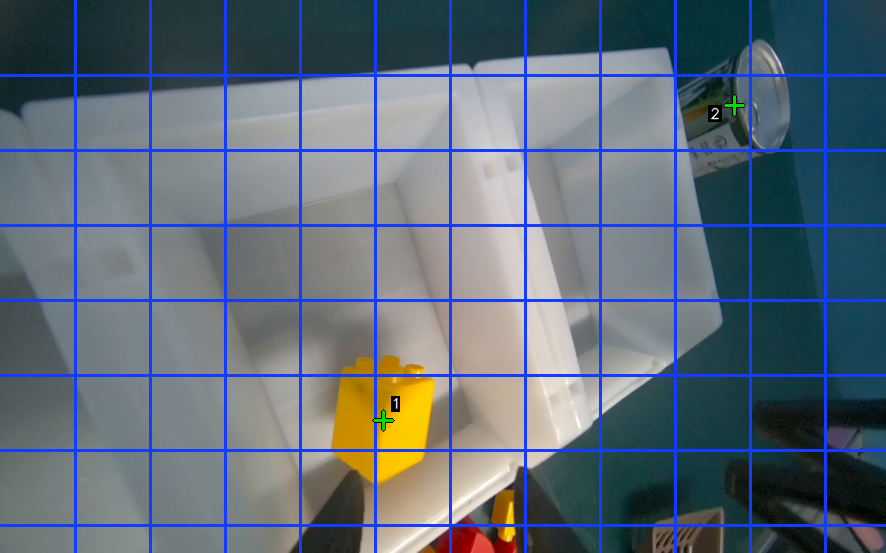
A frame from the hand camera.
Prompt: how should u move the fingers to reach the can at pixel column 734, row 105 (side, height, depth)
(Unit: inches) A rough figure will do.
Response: right by 8 / up by 4 / forward by 7

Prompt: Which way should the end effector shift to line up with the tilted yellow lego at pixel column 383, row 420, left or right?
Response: left

